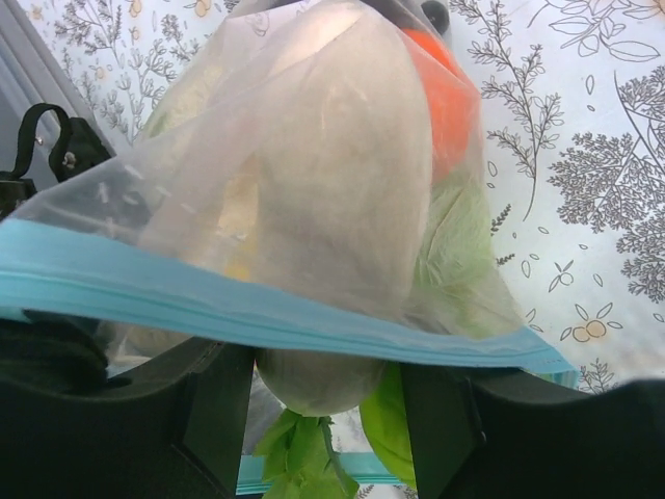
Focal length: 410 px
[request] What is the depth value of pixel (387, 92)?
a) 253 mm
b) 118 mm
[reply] b)
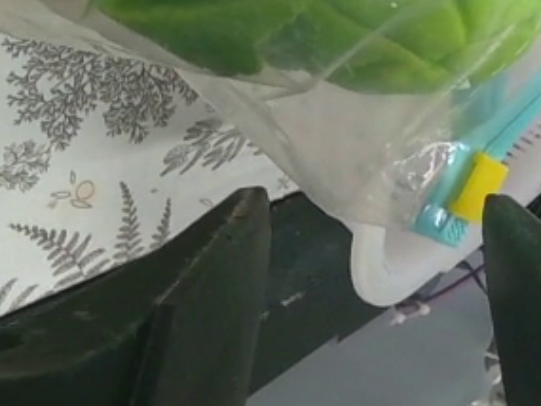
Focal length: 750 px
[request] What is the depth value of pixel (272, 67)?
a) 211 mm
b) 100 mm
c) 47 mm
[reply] b)
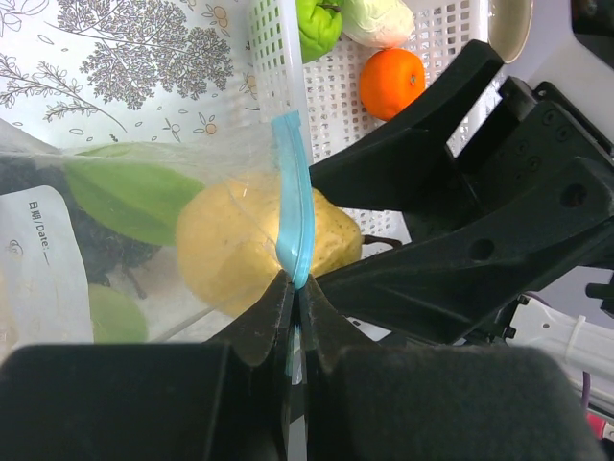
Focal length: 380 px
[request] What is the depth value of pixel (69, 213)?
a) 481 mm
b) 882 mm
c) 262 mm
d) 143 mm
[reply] c)
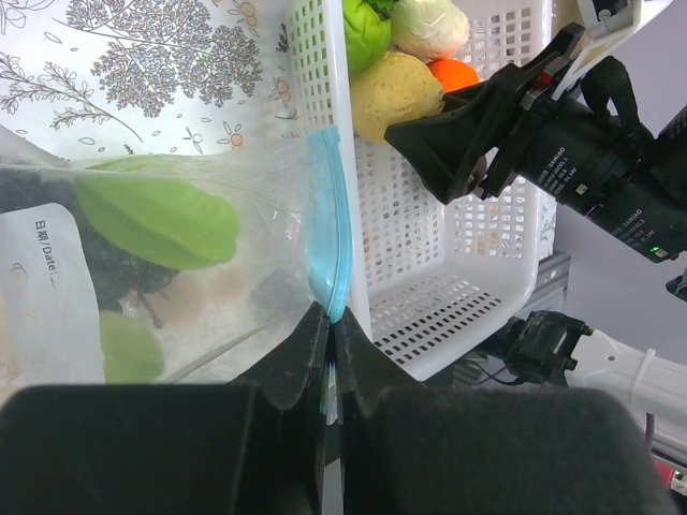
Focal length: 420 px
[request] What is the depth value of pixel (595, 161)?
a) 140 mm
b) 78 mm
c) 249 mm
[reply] c)
